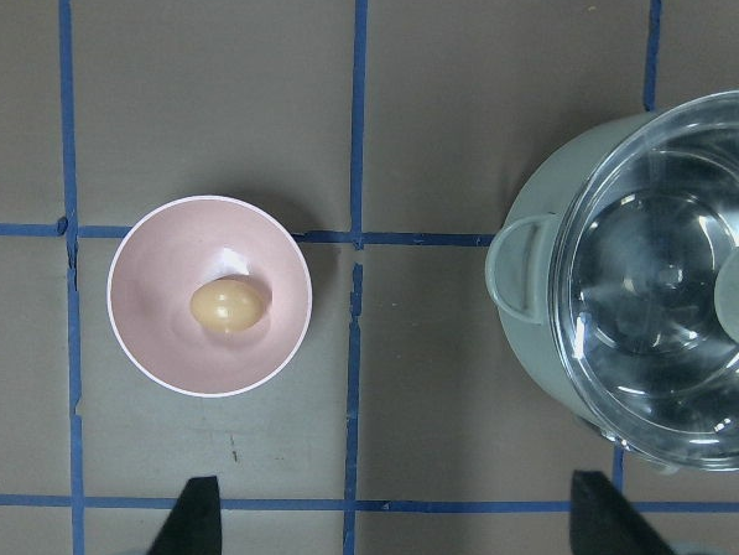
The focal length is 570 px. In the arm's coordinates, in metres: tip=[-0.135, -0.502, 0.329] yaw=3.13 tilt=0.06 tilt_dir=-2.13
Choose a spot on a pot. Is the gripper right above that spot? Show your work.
Pot: pixel (529, 283)
Spot straight below the gripper: (351, 327)
Offset right in the picture ≈ 0.115 m
Offset up in the picture ≈ 0.042 m
Picture right, in the arm's axes = (cos(yaw), sin(yaw)) = (cos(3.13), sin(3.13)) = (-1.000, 0.012)
Picture up, in the arm's axes = (-sin(yaw), cos(yaw)) = (-0.012, -1.000)
Move = offset right × picture right + offset up × picture up = 0.115 × (-1.000, 0.012) + 0.042 × (-0.012, -1.000) = (-0.116, -0.041) m
Goal = tip + move = (-0.135, -0.502) + (-0.116, -0.041) = (-0.251, -0.543) m
Distance to move = √((-0.116)² + (-0.041)²) = 0.123 m
Lined up (within 0.02 m)? 0.123 ≥ 0.02, so no
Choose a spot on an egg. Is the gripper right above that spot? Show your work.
Egg: pixel (227, 306)
Spot straight below the gripper: (351, 327)
Offset right in the picture ≈ -0.097 m
Offset up in the picture ≈ 0.025 m
Picture right, in the arm's axes = (cos(yaw), sin(yaw)) = (cos(3.13), sin(3.13)) = (-1.000, 0.012)
Picture up, in the arm's axes = (-sin(yaw), cos(yaw)) = (-0.012, -1.000)
Move = offset right × picture right + offset up × picture up = -0.097 × (-1.000, 0.012) + 0.025 × (-0.012, -1.000) = (0.097, -0.026) m
Goal = tip + move = (-0.135, -0.502) + (0.097, -0.026) = (-0.038, -0.528) m
Distance to move = √(0.097² + (-0.026)²) = 0.100 m
Lined up (within 0.02 m)? 0.100 ≥ 0.02, so no
